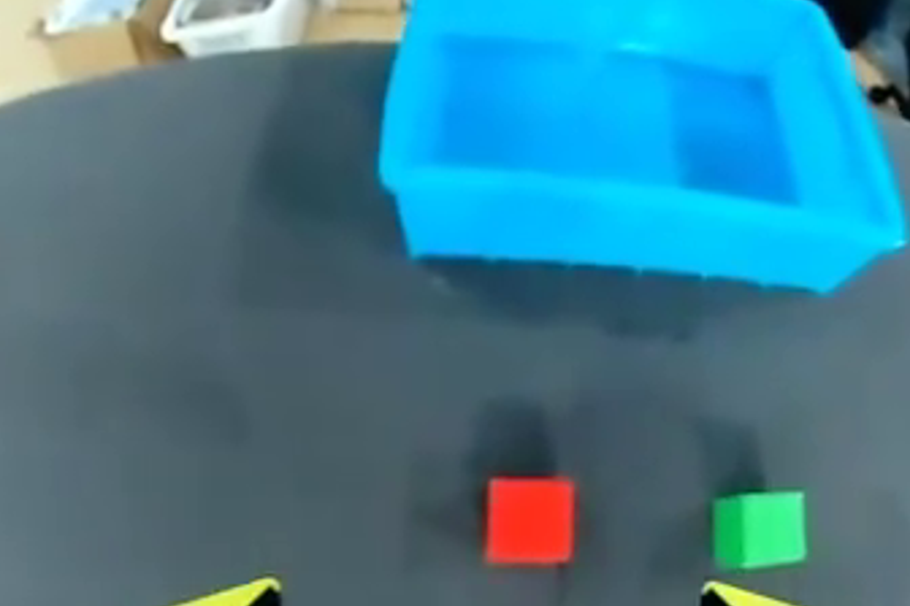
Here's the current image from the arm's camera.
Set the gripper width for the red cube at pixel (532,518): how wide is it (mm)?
about 33 mm

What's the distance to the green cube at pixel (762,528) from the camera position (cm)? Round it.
about 21 cm

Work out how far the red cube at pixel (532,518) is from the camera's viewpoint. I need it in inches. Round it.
about 8 in

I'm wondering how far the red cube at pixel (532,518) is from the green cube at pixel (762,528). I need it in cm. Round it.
about 9 cm

